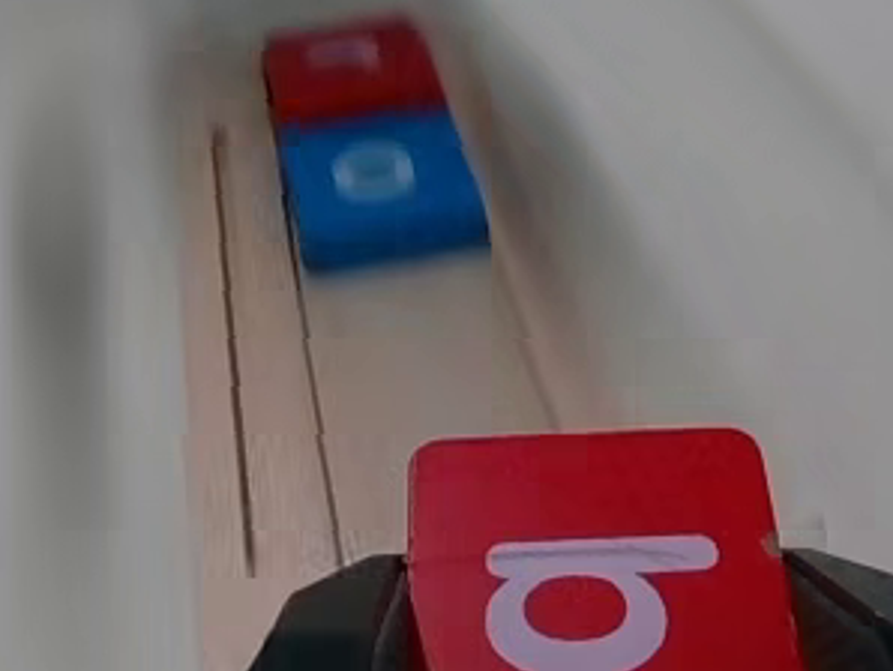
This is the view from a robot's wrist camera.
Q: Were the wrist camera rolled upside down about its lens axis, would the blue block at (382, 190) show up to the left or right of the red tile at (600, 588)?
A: right
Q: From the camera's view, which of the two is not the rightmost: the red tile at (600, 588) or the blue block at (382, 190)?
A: the blue block
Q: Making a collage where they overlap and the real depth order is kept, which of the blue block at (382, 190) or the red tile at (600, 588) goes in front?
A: the red tile
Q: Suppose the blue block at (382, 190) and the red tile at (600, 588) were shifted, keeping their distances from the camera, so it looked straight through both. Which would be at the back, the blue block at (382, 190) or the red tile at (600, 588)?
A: the blue block
